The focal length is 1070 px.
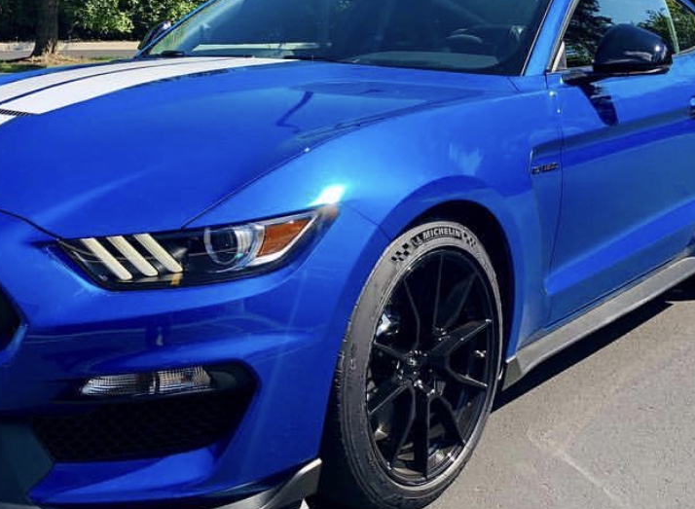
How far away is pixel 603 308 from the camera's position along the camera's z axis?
151 inches

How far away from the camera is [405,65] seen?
3.51m

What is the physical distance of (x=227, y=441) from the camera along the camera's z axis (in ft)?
7.58

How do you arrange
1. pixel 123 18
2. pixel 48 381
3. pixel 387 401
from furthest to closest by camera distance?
pixel 123 18 > pixel 387 401 > pixel 48 381

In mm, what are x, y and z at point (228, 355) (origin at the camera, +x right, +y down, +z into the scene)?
(-252, 213, 2247)

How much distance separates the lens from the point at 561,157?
3.31 m

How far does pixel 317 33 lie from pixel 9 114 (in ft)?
4.47

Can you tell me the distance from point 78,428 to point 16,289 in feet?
1.12

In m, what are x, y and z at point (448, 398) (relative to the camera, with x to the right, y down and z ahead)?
(0.27, 0.40, 3.00)

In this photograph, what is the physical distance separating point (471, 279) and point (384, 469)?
1.87ft

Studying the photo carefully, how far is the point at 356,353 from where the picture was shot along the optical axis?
2.51 meters

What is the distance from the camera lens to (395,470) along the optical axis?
2.78 metres

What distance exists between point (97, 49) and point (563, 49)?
2181 cm

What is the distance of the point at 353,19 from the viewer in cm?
379

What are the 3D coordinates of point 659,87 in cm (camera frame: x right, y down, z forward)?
(113, -61, 402)

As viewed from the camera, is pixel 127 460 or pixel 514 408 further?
pixel 514 408

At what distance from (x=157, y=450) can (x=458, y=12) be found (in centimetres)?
204

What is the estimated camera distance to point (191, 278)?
224 centimetres

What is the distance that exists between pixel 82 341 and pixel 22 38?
2607 centimetres

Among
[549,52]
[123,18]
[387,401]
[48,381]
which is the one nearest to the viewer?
[48,381]

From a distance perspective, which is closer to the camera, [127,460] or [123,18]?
[127,460]

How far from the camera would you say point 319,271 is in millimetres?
2377
